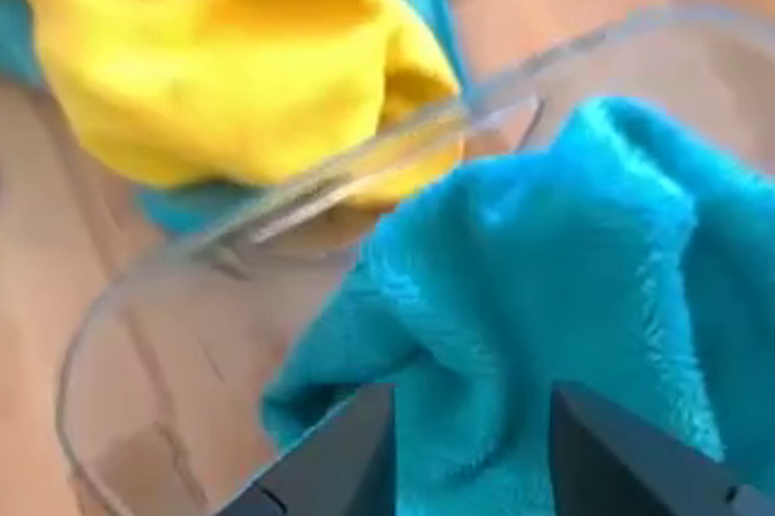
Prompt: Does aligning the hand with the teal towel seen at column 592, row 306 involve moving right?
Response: yep

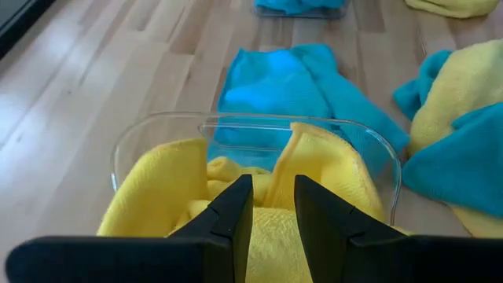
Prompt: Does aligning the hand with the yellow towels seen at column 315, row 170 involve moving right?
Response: yep

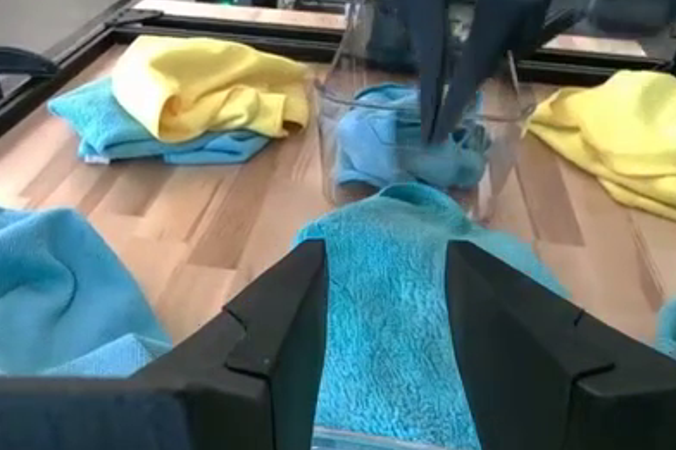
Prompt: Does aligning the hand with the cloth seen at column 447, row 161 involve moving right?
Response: yep

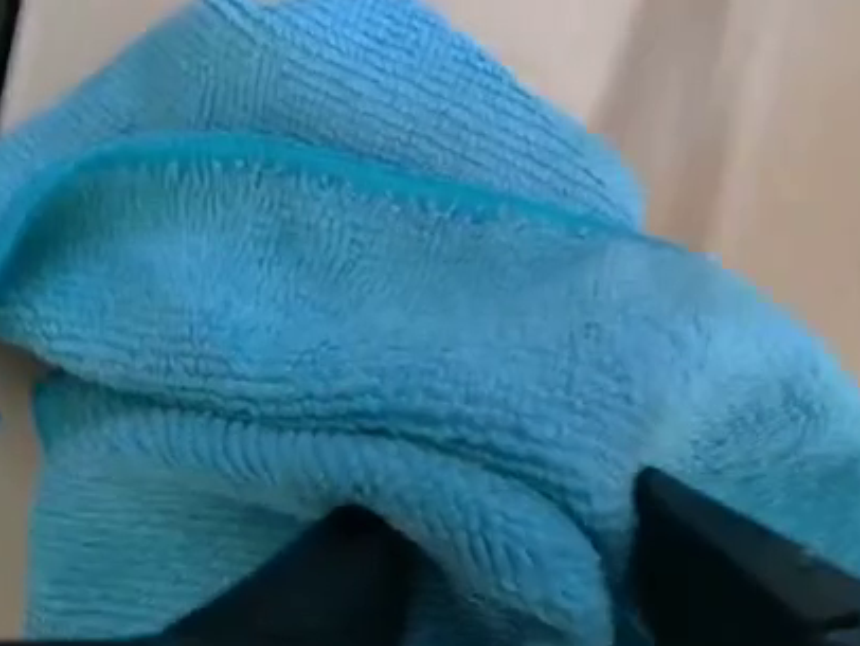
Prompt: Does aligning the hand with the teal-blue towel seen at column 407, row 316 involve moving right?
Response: nope

